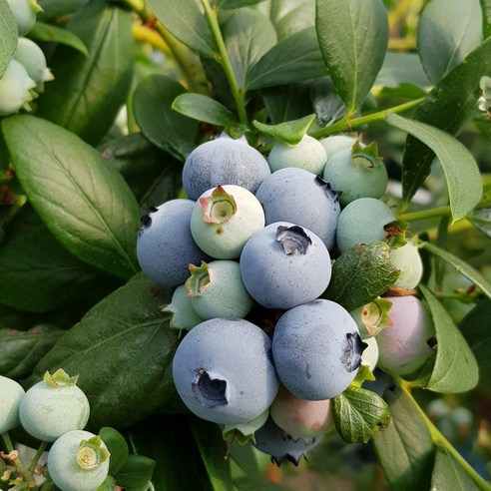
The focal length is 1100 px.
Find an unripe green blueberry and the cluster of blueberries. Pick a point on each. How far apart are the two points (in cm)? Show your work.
Unripe green blueberry: pixel (405, 336), depth ≈ 19.7 cm
Cluster of blueberries: pixel (277, 285), depth ≈ 17.5 cm
Difference in the image plane ≈ 2.6 cm
Depth difference = 19.7 - 17.5 = 2.2 cm
Total distance = √(difference in the image plane² + depth difference²) = √(2.6² + 2.2²) = 3.4 cm
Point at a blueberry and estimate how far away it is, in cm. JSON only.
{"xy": [226, 371], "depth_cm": 17.3}
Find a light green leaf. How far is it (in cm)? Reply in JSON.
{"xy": [76, 193], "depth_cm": 22.0}
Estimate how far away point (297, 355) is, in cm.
17.4
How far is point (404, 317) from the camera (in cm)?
19.7
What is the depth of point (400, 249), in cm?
19.4
